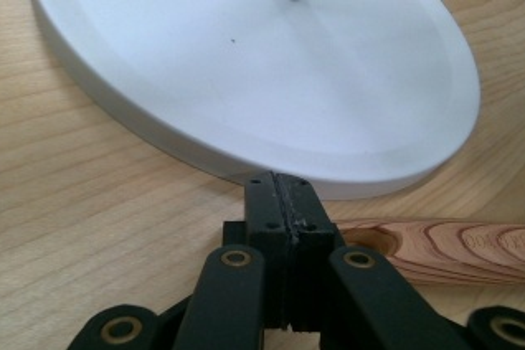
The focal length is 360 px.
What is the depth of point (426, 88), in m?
0.158
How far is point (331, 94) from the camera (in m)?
0.137
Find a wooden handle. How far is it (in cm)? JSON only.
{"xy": [451, 251], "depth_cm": 10.8}
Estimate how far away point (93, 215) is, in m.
0.098
